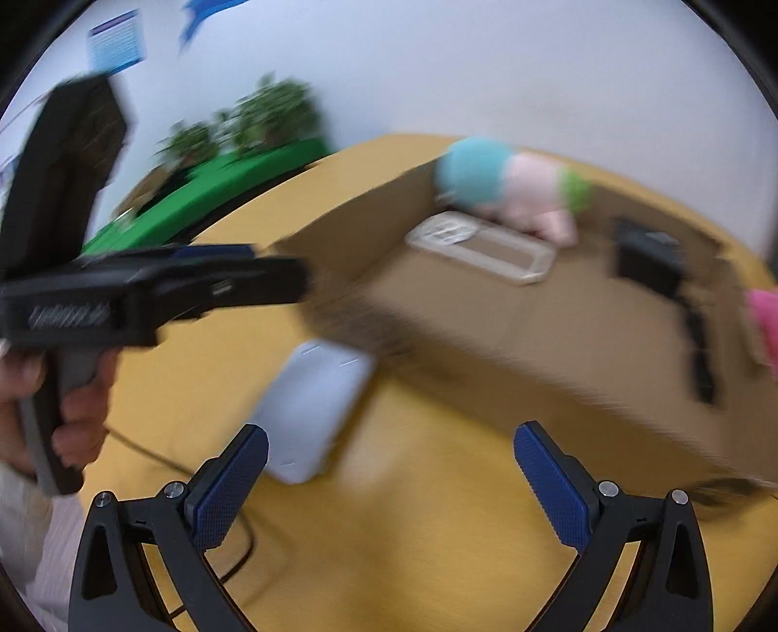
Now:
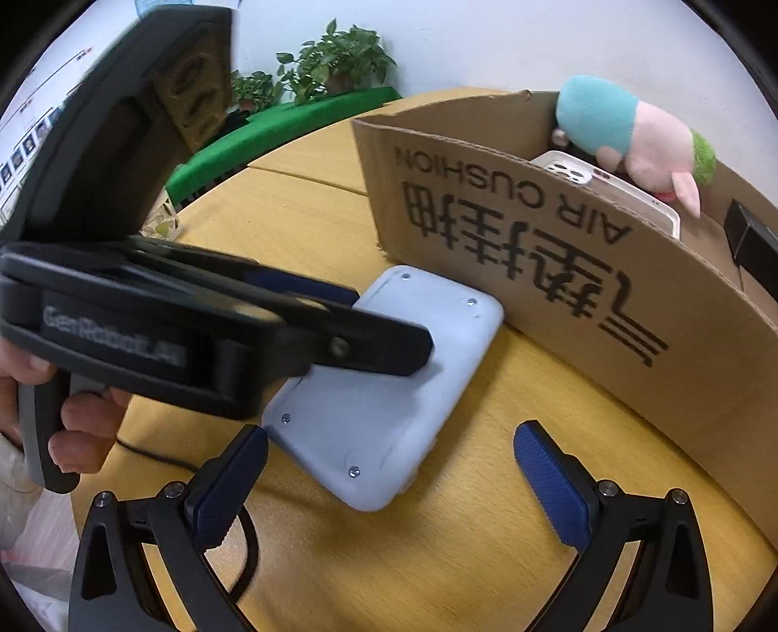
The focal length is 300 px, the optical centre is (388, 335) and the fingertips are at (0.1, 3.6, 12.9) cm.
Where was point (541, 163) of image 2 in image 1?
[421, 230]
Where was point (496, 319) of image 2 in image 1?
[370, 367]
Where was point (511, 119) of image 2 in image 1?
[398, 198]
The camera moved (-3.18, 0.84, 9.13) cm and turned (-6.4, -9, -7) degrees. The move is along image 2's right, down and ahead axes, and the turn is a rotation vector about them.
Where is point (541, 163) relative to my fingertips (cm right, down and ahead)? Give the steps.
Match in image 1: (421, 230)
Lens distortion: too large to triangulate
Depth ≈ 22.3 cm
Right of the camera ≈ 14.5 cm
Down from the camera ≈ -16.3 cm
Offset = (right, down, depth) - fingertips = (14.5, -16.3, 22.3) - (0.1, 3.6, 12.9) = (14.4, -19.9, 9.4) cm
Between the fingers? no
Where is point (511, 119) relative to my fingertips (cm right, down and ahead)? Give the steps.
Match in image 1: (398, 198)
Lens distortion: too large to triangulate
Depth ≈ 19.2 cm
Right of the camera ≈ 10.6 cm
Down from the camera ≈ -18.6 cm
Offset = (right, down, depth) - fingertips = (10.6, -18.6, 19.2) - (0.1, 3.6, 12.9) = (10.5, -22.2, 6.3) cm
Between the fingers? no
